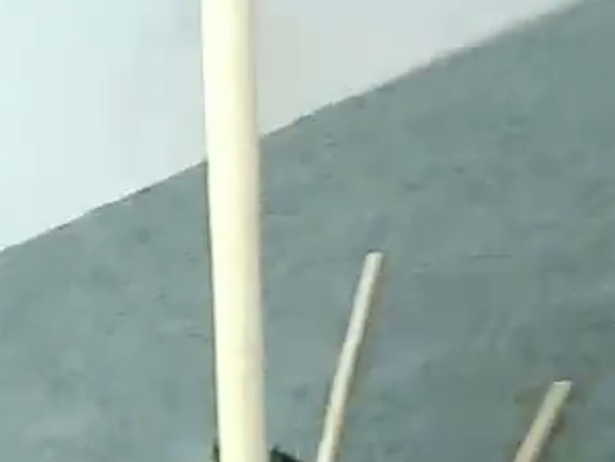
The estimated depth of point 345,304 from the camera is 38 centimeters.
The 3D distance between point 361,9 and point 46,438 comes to 25 centimeters.
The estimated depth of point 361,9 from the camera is 46 centimeters.
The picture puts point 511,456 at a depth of 34 centimeters.
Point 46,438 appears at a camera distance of 38 centimeters.
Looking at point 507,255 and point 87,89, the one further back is point 87,89.
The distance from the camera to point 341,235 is 40 centimeters.
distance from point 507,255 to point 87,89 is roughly 21 centimeters
